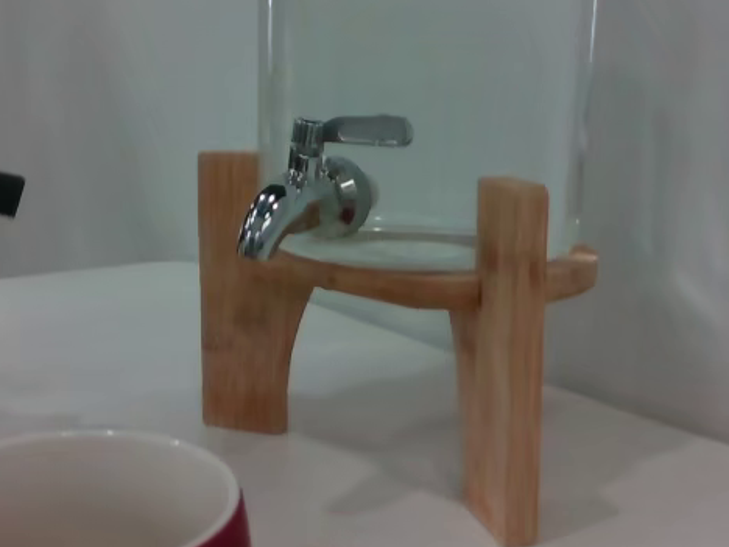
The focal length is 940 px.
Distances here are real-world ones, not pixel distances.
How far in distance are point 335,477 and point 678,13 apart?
0.954ft

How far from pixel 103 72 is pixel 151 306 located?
1.030ft

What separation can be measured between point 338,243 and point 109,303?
0.411 m

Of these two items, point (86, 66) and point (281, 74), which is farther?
point (86, 66)

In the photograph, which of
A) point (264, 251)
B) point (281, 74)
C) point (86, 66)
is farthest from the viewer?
point (86, 66)

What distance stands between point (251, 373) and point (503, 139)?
18.1 cm

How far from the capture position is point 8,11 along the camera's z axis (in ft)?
3.545

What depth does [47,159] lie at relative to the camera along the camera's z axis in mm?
1053

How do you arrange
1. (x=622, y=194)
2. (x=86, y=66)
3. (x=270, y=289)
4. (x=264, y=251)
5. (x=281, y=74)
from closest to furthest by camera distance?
(x=264, y=251), (x=281, y=74), (x=270, y=289), (x=622, y=194), (x=86, y=66)

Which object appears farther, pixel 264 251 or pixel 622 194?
pixel 622 194

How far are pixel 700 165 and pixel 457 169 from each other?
0.537 ft

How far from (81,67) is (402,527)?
0.729 meters

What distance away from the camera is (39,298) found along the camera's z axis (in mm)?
768

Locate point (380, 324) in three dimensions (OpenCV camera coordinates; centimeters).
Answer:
(1.2, 3.9, 71.0)

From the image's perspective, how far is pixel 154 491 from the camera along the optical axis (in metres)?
0.236

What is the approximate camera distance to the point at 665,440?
1.640 ft

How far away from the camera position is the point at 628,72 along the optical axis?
20.25 inches

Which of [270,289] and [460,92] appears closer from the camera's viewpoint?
[460,92]

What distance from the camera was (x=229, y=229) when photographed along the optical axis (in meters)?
0.463

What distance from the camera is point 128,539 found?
0.775ft

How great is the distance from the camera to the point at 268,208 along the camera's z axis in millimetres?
357

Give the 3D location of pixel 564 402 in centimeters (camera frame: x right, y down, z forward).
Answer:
(11.5, 7.4, 55.2)

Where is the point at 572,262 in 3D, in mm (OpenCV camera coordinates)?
(89, -5, 411)
